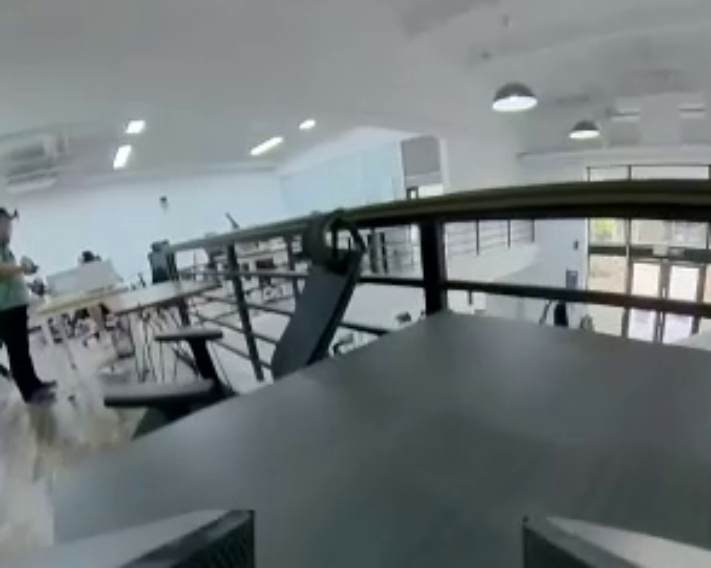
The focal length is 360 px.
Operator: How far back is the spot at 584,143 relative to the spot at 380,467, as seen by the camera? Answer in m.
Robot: 5.876 metres
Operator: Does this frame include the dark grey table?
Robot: yes
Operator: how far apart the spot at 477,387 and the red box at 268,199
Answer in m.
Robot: red box not found
